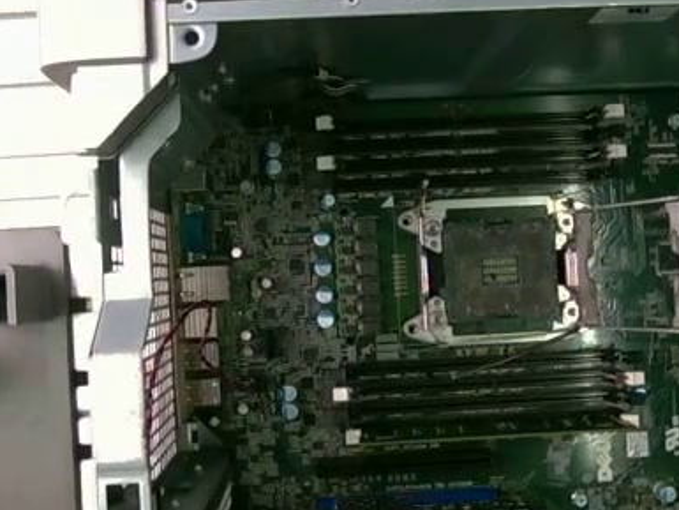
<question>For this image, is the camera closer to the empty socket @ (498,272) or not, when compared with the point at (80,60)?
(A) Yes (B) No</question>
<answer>B</answer>
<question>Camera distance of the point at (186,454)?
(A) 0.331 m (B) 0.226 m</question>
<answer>A</answer>
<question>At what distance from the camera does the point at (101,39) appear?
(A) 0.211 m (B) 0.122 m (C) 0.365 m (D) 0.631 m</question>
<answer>A</answer>
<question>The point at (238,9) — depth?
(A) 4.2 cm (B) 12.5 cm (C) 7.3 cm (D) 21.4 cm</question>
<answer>D</answer>
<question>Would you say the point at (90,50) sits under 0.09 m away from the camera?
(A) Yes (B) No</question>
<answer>B</answer>
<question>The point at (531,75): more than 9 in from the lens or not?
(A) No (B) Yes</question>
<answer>B</answer>
